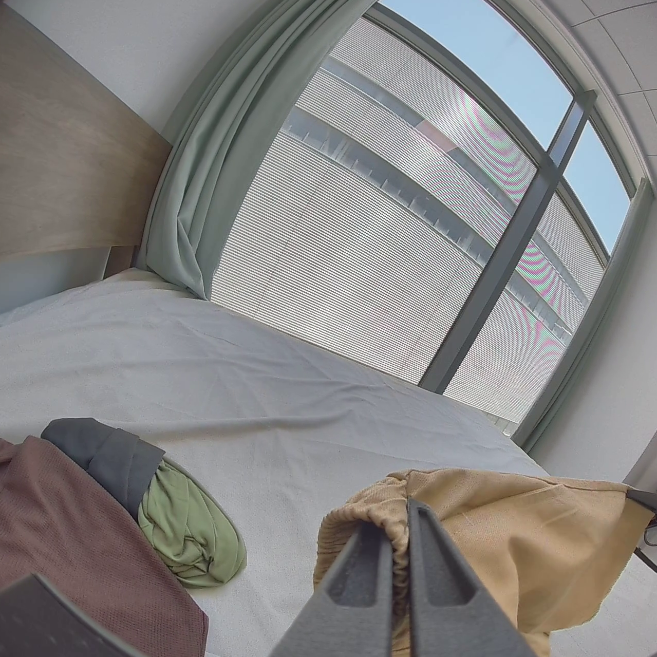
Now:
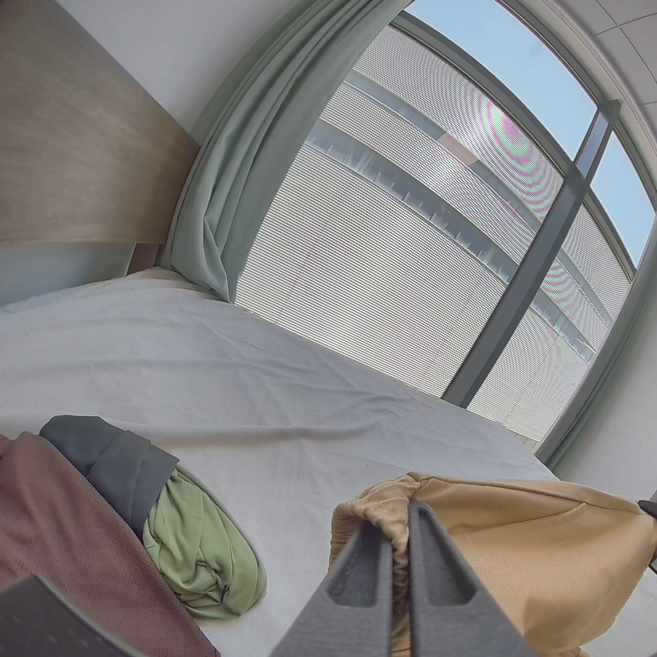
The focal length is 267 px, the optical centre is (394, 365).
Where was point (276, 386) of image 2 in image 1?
[252, 380]
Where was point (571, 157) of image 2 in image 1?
[544, 147]
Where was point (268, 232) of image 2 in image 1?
[241, 228]
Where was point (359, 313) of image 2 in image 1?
[333, 305]
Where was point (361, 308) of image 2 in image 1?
[335, 301]
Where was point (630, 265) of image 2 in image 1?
[603, 251]
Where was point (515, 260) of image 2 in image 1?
[493, 246]
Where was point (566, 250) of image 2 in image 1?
[544, 235]
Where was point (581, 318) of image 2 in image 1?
[559, 301]
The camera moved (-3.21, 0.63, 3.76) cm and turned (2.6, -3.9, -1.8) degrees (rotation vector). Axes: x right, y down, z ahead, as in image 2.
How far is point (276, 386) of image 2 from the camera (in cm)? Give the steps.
Match in image 1: (252, 380)
Lens distortion: too large to triangulate
Depth ~ 57.6 cm
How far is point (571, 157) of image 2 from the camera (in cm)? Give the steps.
Match in image 1: (544, 147)
Lens distortion: too large to triangulate
Depth ~ 127.8 cm
